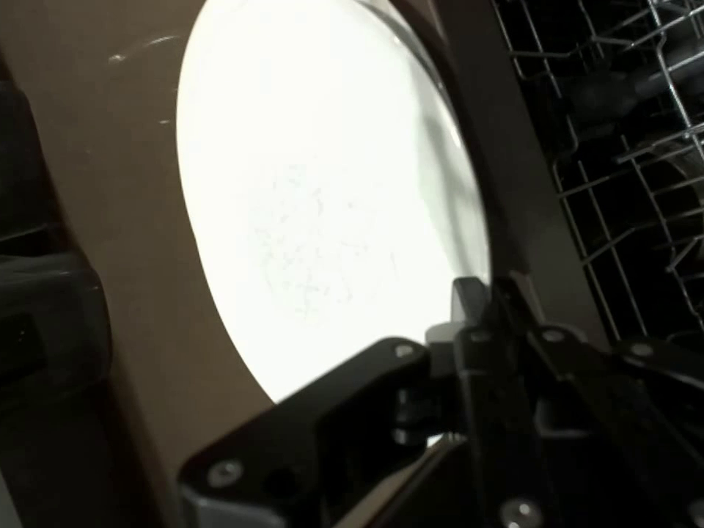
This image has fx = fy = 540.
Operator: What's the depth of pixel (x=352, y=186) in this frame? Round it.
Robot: Estimated at 22cm.
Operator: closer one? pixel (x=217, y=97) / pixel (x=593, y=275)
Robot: Closer: pixel (x=217, y=97)
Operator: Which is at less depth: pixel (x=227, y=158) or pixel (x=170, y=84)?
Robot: Pixel (x=227, y=158) is the nearer one.
